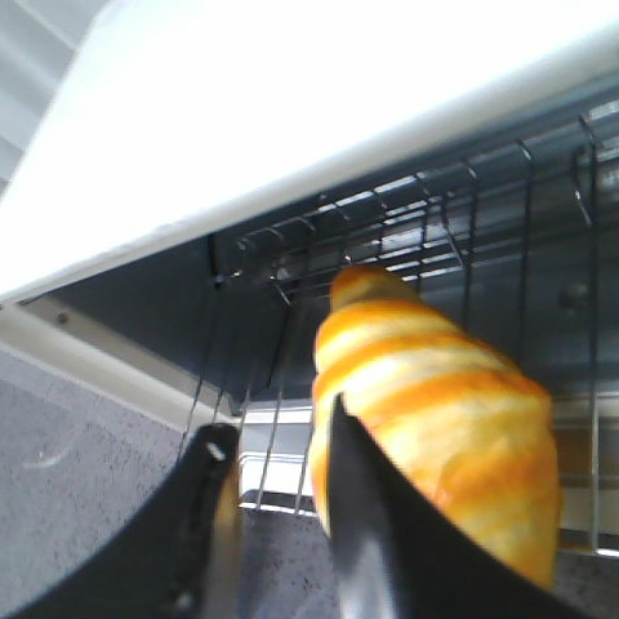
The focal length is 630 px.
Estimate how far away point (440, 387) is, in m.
0.18
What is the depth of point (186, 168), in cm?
16.0
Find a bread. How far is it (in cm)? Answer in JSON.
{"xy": [449, 409], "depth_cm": 17.4}
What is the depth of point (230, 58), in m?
0.18
